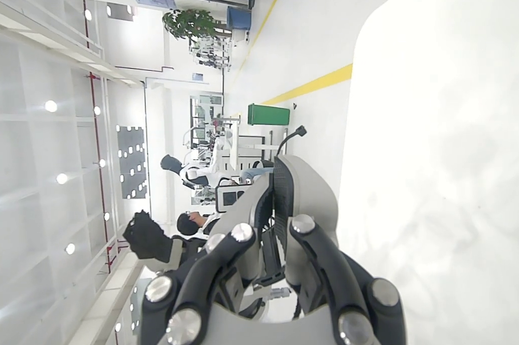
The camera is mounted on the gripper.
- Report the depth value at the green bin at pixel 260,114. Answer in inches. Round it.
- It's about 99 in away.
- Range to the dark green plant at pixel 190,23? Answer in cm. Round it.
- 476 cm or so.
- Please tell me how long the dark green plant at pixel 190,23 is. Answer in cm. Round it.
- Best guess, 113 cm.
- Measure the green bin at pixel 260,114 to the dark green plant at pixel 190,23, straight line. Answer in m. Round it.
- Best guess: 3.71 m.
